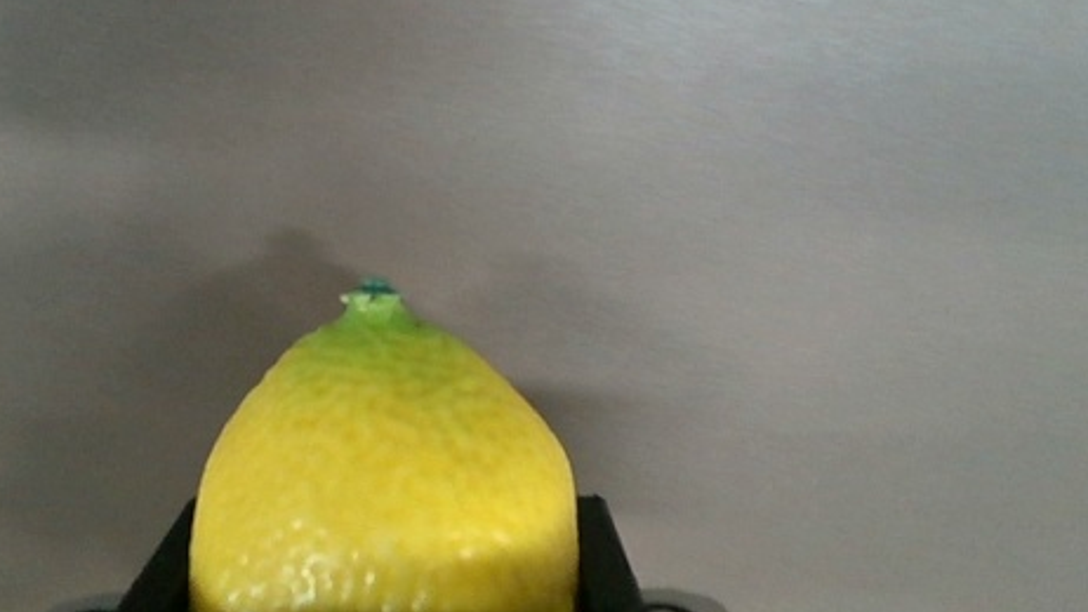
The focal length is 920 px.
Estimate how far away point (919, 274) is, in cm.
17.6
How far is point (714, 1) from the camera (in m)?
0.163
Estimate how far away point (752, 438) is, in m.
0.183
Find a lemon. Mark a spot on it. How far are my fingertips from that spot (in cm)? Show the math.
Where the fingertips would meet: pixel (397, 533), depth: about 16.4 cm
Lemon: pixel (387, 528), depth: about 11.5 cm
Forward = object depth - fingertip depth = 11.5 - 16.4 = -4.9 cm
Right of the fingertips: about 0.2 cm
Down from the fingertips: about -1.9 cm
Distance = sqrt(forward^2 + right^2 + down^2) = sqrt((-4.9)^2 + 0.2^2 + (-1.9)^2) = 5.3 cm
